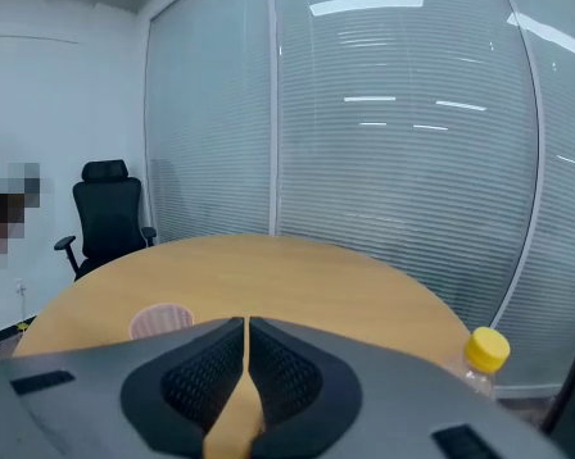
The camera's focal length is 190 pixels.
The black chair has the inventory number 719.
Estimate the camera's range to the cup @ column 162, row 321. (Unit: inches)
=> 9.2 in
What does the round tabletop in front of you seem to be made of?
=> Wood or wood laminate
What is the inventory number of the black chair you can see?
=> The black chair's inventory number is 719.
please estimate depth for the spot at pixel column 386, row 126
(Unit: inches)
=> 25.6 in
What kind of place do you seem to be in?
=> I seem to be in an office or meeting room.
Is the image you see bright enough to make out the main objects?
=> Yes, the scene is lit well enough to make out the main objects, though the image is a little soft.
